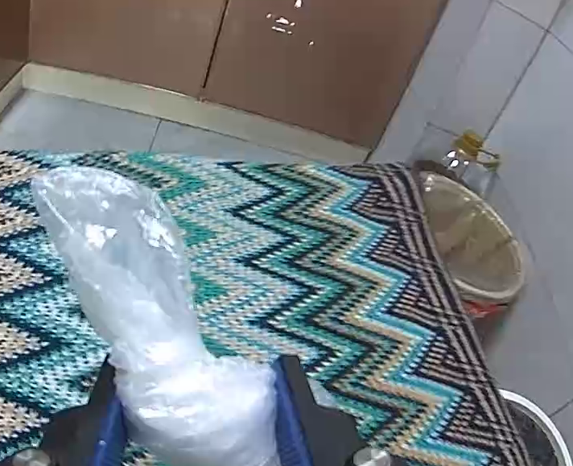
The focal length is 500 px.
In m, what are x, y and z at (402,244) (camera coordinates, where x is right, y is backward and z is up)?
(0.089, -0.372, -0.008)

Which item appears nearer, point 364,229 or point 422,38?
point 364,229

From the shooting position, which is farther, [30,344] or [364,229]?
[364,229]

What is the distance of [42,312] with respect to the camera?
0.235 m

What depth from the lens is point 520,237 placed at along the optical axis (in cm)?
82.8

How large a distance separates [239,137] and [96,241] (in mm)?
1150

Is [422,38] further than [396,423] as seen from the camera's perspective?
Yes

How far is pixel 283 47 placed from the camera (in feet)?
3.437

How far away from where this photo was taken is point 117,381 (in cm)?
9.6

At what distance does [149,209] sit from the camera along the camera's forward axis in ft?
0.344

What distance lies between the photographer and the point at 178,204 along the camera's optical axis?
31.9cm

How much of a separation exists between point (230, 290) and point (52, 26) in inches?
38.96

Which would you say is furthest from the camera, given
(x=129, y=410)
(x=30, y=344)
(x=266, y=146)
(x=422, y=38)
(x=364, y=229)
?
(x=266, y=146)

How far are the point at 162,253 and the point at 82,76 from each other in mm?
1141

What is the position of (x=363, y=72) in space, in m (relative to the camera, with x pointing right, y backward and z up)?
(0.185, -1.091, 0.367)

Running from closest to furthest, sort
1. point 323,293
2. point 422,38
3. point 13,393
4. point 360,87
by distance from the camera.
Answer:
point 13,393
point 323,293
point 422,38
point 360,87

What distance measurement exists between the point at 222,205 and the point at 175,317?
236 millimetres

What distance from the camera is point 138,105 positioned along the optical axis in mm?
1140

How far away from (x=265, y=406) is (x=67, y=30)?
3.708 feet

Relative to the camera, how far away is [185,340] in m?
0.102

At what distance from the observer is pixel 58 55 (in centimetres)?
103.1

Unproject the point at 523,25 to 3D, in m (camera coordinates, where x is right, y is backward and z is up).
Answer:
(0.471, -0.816, 0.391)

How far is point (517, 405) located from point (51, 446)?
653 millimetres
